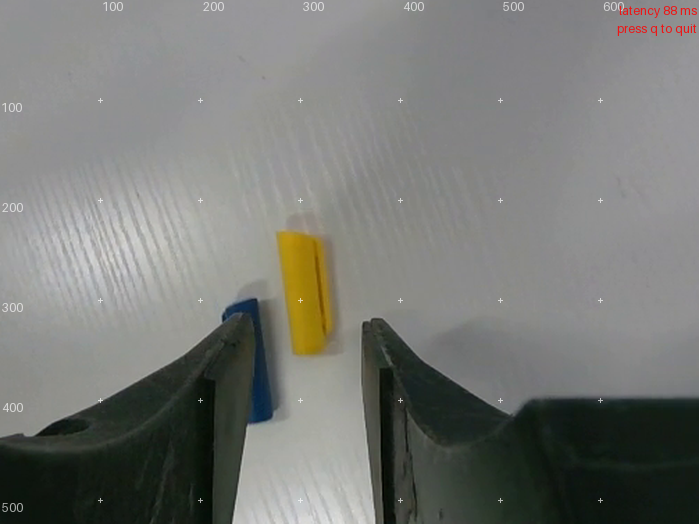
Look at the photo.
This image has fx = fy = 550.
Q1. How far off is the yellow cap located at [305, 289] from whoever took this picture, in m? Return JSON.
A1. {"estimate_m": 0.180}

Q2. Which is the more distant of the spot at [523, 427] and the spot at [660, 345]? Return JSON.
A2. {"estimate": "spot at [660, 345]"}

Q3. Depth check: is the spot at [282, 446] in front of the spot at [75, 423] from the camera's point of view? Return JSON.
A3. {"estimate": false}

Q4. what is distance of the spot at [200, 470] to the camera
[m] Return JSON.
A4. {"estimate_m": 0.090}

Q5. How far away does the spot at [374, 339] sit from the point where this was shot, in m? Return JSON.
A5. {"estimate_m": 0.122}

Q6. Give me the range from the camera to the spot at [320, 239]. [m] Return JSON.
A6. {"estimate_m": 0.186}

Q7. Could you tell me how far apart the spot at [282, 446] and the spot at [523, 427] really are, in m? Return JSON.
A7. {"estimate_m": 0.164}

